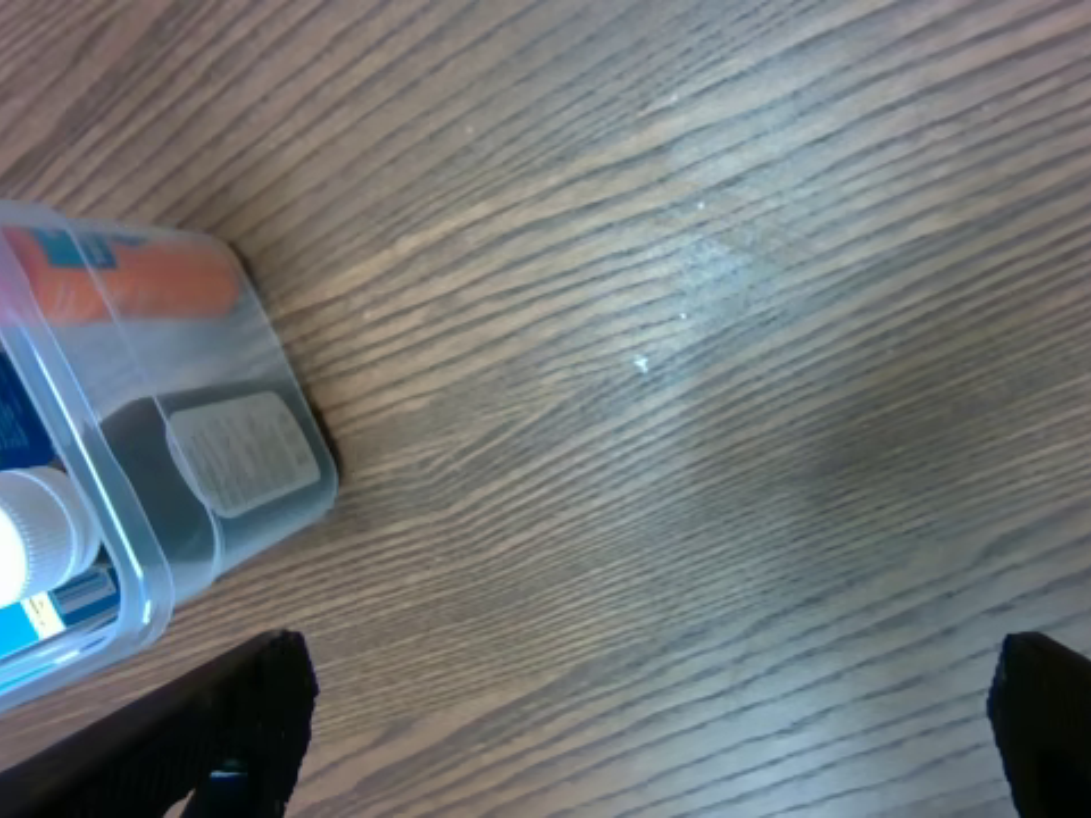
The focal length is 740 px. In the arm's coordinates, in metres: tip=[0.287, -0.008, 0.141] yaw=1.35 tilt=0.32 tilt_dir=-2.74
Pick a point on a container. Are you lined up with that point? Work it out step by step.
Container: pixel (151, 376)
Spot straight below the gripper: (730, 435)
Offset right in the image ≈ -0.160 m
Offset up in the image ≈ 0.023 m
Image right, in the arm's axes = (cos(yaw), sin(yaw)) = (cos(1.35), sin(1.35)) = (0.219, 0.976)
Image up, in the arm's axes = (-sin(yaw), cos(yaw)) = (-0.976, 0.219)
Move = offset right × image right + offset up × image up = -0.160 × (0.219, 0.976) + 0.023 × (-0.976, 0.219) = (-0.057, -0.151) m
Target = tip + move = (0.287, -0.008) + (-0.057, -0.151) = (0.230, -0.159) m
Distance to move = √((-0.057)² + (-0.151)²) = 0.161 m
Lined up (within 0.02 m)? 0.161 ≥ 0.02, so no
